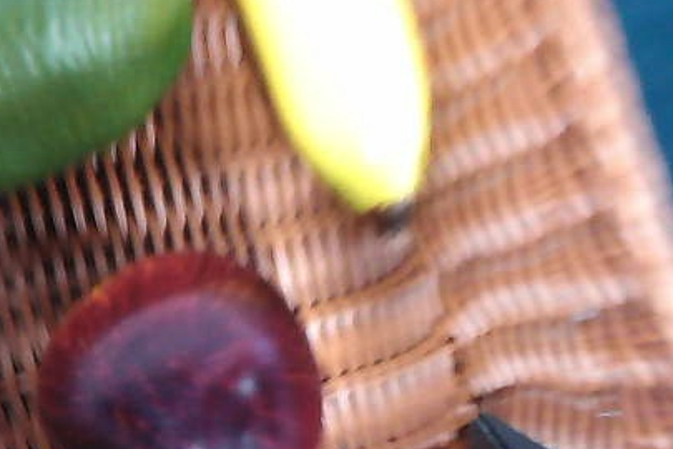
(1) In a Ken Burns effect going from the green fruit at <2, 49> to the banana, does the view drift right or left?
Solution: Right.
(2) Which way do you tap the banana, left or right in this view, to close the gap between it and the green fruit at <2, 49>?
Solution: Left.
